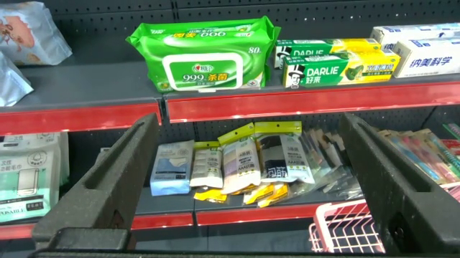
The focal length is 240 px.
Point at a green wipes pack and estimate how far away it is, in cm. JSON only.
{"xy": [205, 53], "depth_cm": 33.1}
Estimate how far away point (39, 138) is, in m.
0.75
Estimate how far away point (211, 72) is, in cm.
35.3
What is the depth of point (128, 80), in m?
0.45
